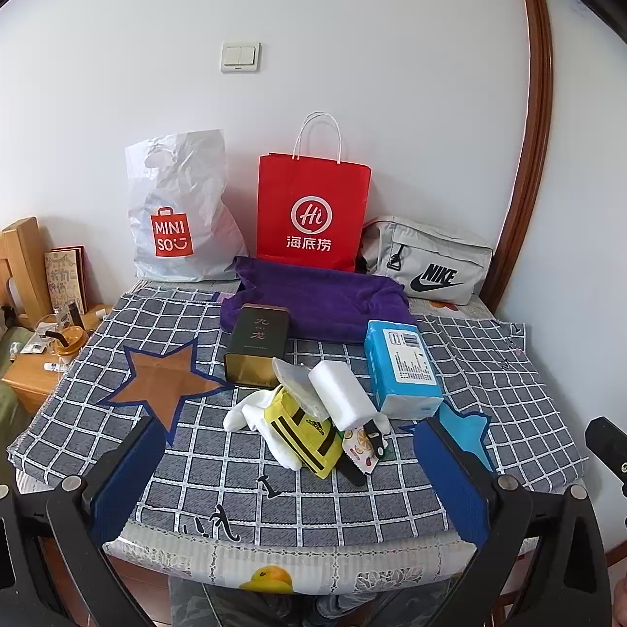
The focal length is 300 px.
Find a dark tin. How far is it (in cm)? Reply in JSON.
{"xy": [257, 345], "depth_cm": 39.6}
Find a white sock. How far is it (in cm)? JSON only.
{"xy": [247, 415], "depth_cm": 35.1}
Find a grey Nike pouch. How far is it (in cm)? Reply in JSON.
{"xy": [428, 260], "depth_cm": 62.1}
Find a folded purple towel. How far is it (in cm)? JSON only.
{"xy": [315, 301], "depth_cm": 60.4}
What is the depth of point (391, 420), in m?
0.393
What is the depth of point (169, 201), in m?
0.479
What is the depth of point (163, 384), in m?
0.396
